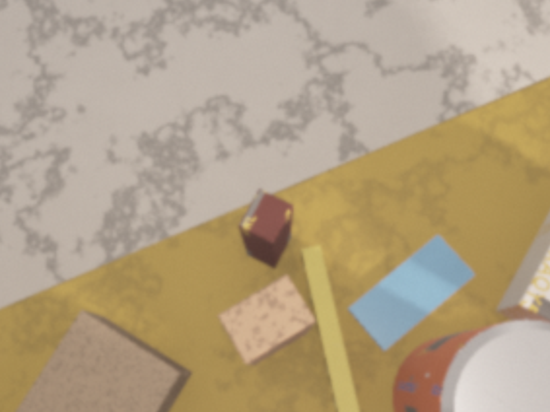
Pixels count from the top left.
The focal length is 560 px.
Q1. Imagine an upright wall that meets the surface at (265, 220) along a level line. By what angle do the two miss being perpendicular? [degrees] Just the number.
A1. 0

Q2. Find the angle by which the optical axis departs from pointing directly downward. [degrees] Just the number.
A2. 17

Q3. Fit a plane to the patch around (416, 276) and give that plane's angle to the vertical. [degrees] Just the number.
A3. 90

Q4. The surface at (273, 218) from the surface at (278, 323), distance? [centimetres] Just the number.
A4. 5.6

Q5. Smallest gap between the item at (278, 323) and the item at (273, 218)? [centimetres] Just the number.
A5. 1.9

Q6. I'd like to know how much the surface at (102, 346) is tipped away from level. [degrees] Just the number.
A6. 0

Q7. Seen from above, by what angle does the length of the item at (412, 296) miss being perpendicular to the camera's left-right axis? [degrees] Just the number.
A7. 53

